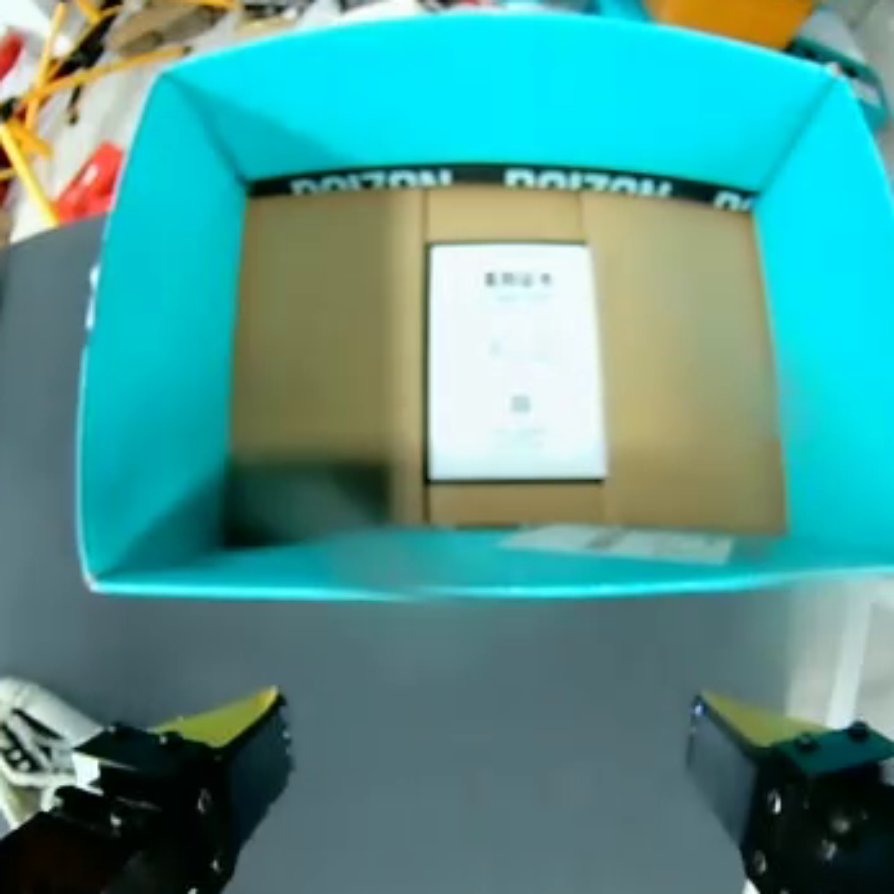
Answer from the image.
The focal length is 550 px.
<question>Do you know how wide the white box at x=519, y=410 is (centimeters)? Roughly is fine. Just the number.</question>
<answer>11</answer>
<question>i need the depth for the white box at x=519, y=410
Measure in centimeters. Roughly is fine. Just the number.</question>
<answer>35</answer>
